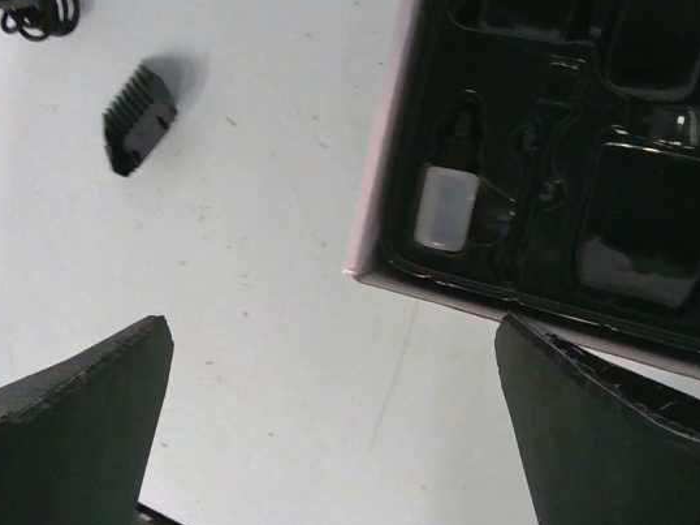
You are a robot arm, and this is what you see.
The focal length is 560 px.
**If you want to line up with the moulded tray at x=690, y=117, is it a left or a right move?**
Right, I think.

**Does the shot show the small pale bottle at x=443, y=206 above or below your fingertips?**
In the shot, the small pale bottle at x=443, y=206 is above the fingertips.

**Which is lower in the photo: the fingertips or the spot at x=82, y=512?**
In the photo, the spot at x=82, y=512 appears lower than the fingertips.

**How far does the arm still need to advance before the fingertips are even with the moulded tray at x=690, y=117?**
0.079 metres ahead.

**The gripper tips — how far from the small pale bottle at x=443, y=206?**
It's 0.090 metres.

